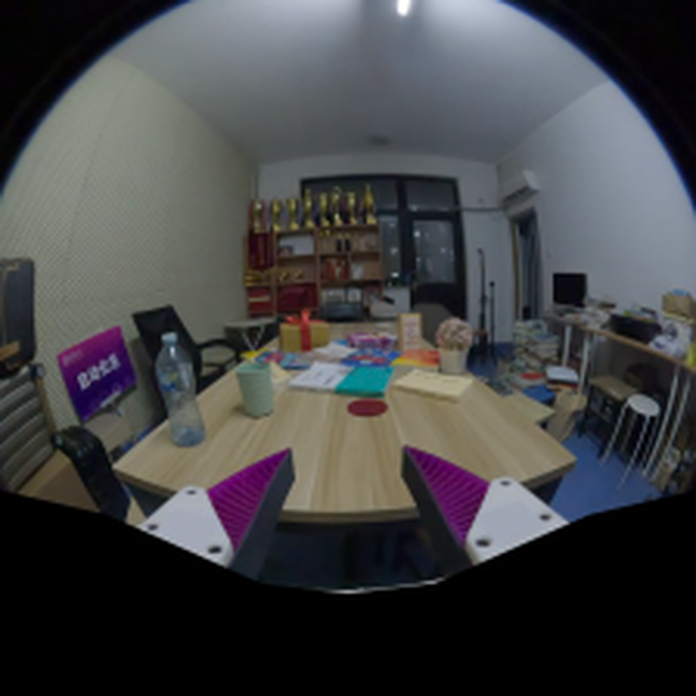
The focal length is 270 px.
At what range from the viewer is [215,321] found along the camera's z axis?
2.672 m

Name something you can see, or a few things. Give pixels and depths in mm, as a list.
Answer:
- counter (327, 452): 445 mm

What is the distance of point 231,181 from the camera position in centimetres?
264.6

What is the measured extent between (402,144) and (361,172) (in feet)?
2.428

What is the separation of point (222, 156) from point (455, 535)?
3.539 meters

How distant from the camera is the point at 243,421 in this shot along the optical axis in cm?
55.2

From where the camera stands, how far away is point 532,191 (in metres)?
2.362

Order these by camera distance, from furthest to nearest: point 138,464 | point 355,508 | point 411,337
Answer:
point 411,337 → point 138,464 → point 355,508

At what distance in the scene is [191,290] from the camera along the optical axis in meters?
2.177

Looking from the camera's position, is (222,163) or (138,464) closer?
(138,464)

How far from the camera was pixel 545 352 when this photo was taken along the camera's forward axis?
195.9 cm

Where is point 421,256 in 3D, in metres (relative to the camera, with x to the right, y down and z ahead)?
(0.992, -1.256, 3.553)

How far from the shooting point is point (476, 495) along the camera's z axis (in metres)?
0.088

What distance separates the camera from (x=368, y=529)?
1.027ft

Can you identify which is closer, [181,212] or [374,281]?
[181,212]

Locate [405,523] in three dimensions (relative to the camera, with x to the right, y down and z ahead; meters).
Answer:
(0.077, 0.244, 0.310)

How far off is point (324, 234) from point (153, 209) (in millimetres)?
2284

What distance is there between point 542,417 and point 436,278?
116.59 inches
